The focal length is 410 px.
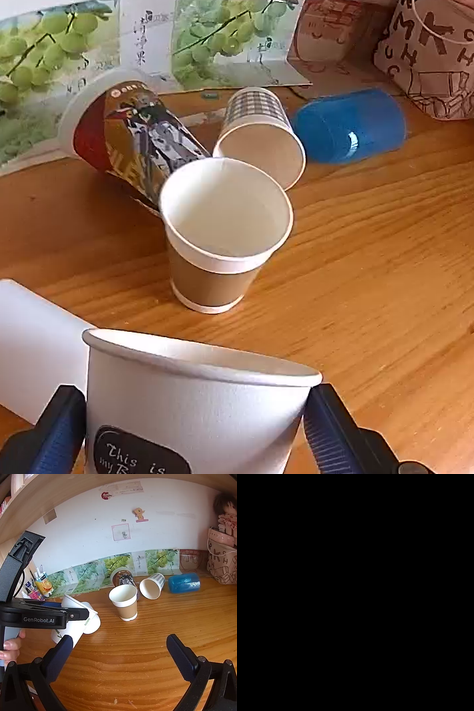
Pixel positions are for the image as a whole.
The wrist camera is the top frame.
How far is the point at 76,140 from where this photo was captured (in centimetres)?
28.1

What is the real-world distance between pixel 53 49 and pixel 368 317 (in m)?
0.368

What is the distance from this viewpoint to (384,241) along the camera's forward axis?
34.4 cm

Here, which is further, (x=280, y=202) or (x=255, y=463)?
(x=280, y=202)

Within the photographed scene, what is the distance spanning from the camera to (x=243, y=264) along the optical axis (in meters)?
0.209

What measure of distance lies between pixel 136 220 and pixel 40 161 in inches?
4.34

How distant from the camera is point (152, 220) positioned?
308 millimetres

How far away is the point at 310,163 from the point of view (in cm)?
38.5

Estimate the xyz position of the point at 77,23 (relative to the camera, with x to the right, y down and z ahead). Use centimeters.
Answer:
(-14.3, -20.8, 33.1)

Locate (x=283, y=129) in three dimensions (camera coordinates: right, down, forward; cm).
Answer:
(3.5, -8.0, 29.7)

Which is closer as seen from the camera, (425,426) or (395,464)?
(395,464)

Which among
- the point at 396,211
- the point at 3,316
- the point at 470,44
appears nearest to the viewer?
the point at 3,316

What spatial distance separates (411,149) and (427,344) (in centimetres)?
24.6

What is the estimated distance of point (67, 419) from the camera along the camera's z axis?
3.51 inches

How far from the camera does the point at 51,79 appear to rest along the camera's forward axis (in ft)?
1.193

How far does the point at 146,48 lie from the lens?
0.394 metres

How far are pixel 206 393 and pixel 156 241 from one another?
0.222 meters
